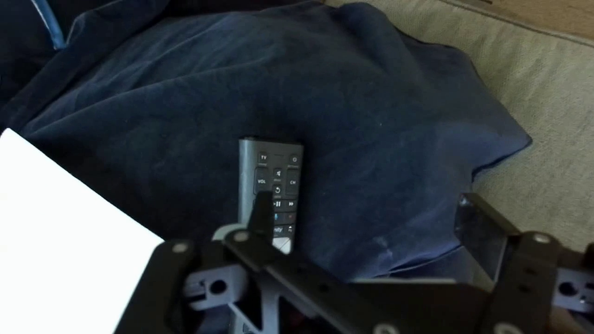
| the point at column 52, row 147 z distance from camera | 33.4 cm |
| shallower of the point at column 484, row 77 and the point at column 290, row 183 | the point at column 290, row 183 |
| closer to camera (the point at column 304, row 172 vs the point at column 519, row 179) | the point at column 304, row 172 |
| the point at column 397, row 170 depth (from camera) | 27.8 cm |
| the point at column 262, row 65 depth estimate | 28.8 cm |
